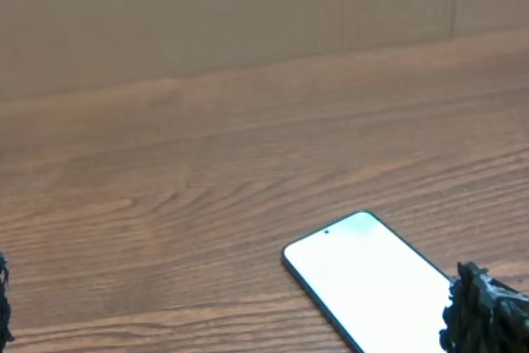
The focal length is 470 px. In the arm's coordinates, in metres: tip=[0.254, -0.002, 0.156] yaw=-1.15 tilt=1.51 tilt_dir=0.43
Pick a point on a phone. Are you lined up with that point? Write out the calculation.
Phone: pixel (375, 285)
Going straight down, the gripper lands: below the image
Offset right in the image ≈ 0.069 m
Offset up in the image ≈ 0.134 m
Image right, in the arm's axes = (cos(yaw), sin(yaw)) = (cos(-1.15), sin(-1.15)) = (0.408, -0.913)
Image up, in the arm's axes = (-sin(yaw), cos(yaw)) = (0.913, 0.408)
Move = offset right × image right + offset up × image up = 0.069 × (0.408, -0.913) + 0.134 × (0.913, 0.408) = (0.150, -0.008) m
Target = tip + move = (0.254, -0.002) + (0.150, -0.008) = (0.404, -0.010) m
Length of the move = √(0.150² + (-0.008)²) = 0.150 m
Lined up (within 0.02 m)? 0.150 ≥ 0.02, so no
